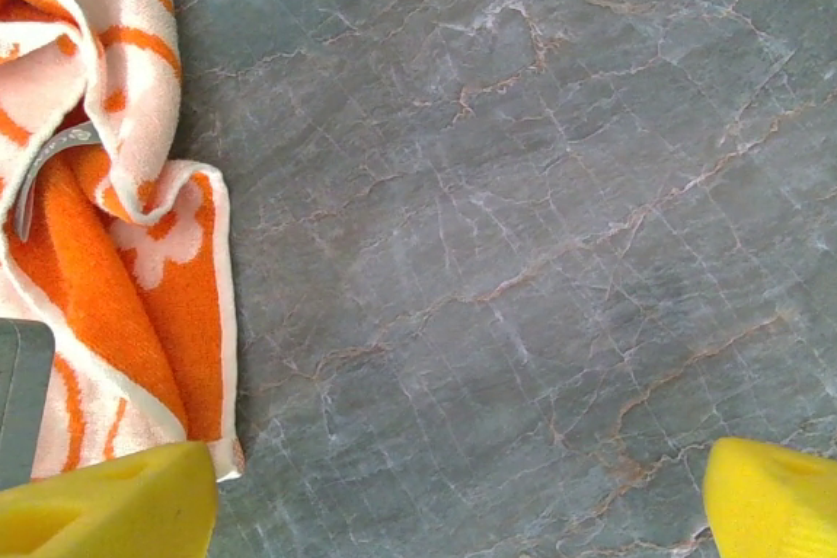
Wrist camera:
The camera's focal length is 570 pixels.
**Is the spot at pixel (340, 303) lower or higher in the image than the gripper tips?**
higher

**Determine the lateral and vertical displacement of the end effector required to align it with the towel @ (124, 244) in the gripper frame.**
left 14.2 cm, down 2.9 cm

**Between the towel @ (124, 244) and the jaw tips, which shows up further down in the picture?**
the jaw tips

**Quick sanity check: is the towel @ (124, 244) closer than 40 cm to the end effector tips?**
yes

